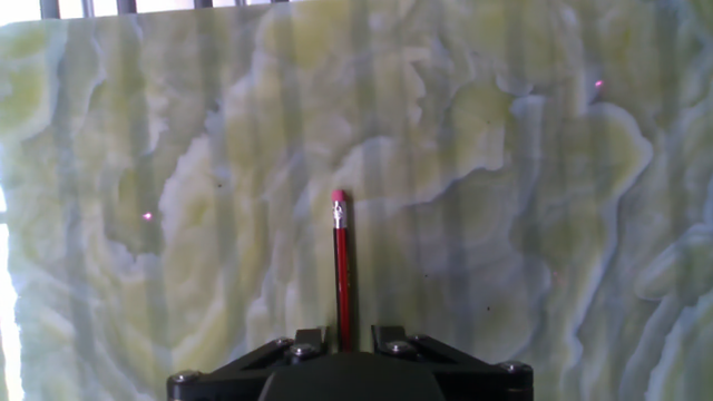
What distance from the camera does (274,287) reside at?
10.45 inches

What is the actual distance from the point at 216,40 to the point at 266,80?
0.033m

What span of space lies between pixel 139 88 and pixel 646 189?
10.64 inches

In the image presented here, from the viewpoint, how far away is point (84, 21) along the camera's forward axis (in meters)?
0.262

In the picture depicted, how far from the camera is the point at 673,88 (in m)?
0.265

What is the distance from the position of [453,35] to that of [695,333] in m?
0.203

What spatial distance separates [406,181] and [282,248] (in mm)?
74

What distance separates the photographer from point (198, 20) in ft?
0.861

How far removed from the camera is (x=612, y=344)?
26.7 centimetres

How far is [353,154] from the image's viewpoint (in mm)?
264

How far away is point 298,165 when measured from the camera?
264 mm

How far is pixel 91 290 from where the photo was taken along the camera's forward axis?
264 mm

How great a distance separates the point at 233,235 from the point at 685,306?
0.793ft

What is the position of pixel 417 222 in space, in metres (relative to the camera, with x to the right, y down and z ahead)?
(0.030, 0.014, 0.265)

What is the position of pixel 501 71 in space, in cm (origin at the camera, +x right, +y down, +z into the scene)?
(7.4, -6.5, 26.4)

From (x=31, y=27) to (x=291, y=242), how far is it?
0.175 metres

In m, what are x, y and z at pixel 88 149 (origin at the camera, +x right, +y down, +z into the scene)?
(-0.141, -0.024, 0.263)

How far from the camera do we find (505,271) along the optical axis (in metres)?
0.266
